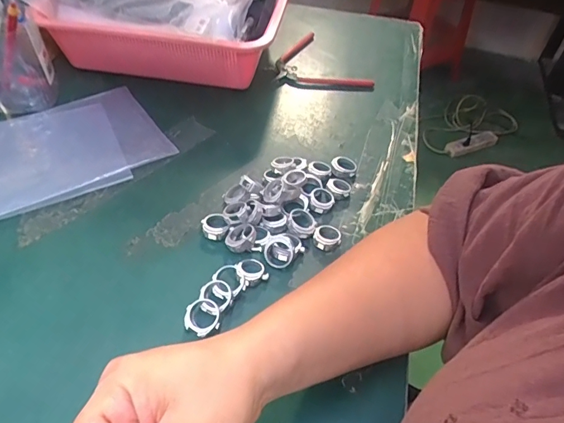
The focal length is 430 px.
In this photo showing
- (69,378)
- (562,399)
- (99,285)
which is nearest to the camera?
(562,399)

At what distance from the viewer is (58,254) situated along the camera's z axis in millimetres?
387

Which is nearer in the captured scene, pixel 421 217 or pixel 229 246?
pixel 421 217

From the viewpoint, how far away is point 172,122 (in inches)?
20.25

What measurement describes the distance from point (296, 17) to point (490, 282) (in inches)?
22.63

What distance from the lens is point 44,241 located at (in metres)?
0.397

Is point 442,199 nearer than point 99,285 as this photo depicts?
Yes

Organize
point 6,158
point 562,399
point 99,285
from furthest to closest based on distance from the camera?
point 6,158 > point 99,285 > point 562,399

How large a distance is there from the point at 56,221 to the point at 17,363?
0.454 feet

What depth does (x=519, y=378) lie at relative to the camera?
193 millimetres

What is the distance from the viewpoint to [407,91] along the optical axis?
57.6 centimetres

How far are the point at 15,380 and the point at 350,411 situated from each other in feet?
0.801

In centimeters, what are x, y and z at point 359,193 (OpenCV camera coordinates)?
(8.2, -1.9, 45.7)

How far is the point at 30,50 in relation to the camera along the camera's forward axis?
468mm

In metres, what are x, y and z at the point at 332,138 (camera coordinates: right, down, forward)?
(0.060, -0.086, 0.512)

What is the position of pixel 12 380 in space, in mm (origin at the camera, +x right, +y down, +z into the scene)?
(-195, 122, 313)

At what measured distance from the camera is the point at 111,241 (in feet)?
1.312

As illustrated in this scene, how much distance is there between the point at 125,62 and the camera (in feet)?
1.793

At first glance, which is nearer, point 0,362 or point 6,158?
point 0,362

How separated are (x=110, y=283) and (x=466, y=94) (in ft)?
6.364

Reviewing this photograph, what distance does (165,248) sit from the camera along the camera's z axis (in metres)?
0.400

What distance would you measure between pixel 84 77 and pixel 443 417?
0.551m

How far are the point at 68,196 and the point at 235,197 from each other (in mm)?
166
